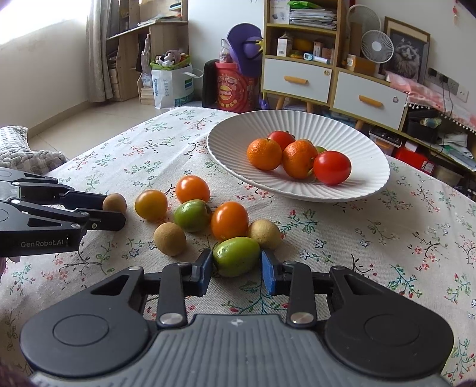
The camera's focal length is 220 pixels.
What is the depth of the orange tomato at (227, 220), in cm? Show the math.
Real size ~ 3.0 cm
Endpoints: (210, 223), (248, 217)
Size in the image = sqrt((248 - 210)**2 + (223 - 217)**2) = 38 px
Distance = focal length * real size / size in the image = 220 * 3.0 / 38 = 17.4 cm
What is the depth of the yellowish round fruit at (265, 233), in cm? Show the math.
Real size ~ 2.7 cm
Endpoints: (252, 221), (278, 245)
Size in the image = sqrt((278 - 252)**2 + (245 - 221)**2) = 35 px
Distance = focal length * real size / size in the image = 220 * 2.7 / 35 = 17.0 cm
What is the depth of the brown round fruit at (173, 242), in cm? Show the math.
Real size ~ 2.7 cm
Endpoints: (159, 226), (182, 253)
Size in the image = sqrt((182 - 159)**2 + (253 - 226)**2) = 35 px
Distance = focal length * real size / size in the image = 220 * 2.7 / 35 = 17.0 cm
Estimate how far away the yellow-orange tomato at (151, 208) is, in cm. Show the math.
Real size ~ 3.0 cm
Endpoints: (151, 189), (151, 222)
Size in the image = 222 - 189 = 33 px
Distance = focal length * real size / size in the image = 220 * 3.0 / 33 = 20.0 cm
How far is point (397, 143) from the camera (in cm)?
85.1
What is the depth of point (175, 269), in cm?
8.9
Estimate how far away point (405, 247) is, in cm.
16.8
